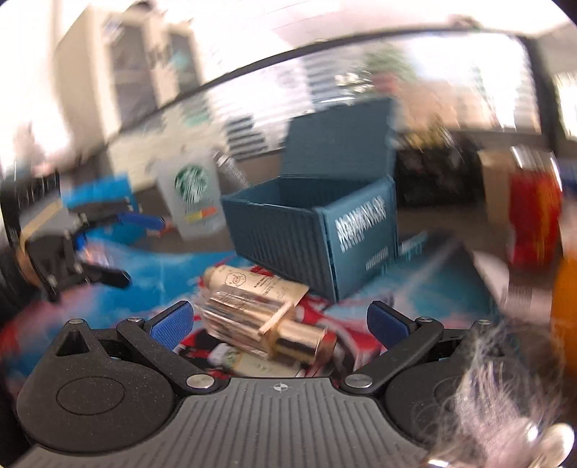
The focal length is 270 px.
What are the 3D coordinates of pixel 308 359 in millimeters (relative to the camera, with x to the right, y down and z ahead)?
(22, 83, 173)

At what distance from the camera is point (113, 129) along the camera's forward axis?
2.926ft

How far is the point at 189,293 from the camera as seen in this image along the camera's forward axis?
336mm

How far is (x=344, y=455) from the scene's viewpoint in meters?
0.033

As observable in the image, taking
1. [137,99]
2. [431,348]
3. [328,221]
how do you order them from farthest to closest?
[137,99]
[328,221]
[431,348]

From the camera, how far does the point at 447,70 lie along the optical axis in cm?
37.7

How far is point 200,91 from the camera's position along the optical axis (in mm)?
608

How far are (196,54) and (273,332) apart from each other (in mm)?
1746

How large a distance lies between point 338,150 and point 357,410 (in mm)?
325

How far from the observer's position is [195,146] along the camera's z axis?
0.686m

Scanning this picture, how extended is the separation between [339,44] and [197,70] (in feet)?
4.186

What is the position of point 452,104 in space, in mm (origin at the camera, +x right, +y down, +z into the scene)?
(347, -268, 403)

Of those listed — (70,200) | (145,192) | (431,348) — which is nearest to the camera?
(431,348)

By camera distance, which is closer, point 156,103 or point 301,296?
point 301,296

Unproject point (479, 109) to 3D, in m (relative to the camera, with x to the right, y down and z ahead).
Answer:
(0.404, -0.261, 0.380)

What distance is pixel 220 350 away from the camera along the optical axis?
0.216 m

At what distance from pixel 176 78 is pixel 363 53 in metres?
1.181

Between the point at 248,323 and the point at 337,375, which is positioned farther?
the point at 248,323

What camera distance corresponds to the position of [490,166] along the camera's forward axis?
273mm

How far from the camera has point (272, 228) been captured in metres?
0.291

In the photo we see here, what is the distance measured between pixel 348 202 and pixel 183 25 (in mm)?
1711

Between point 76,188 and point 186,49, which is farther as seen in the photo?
point 186,49

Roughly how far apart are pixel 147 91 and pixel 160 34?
0.383 metres
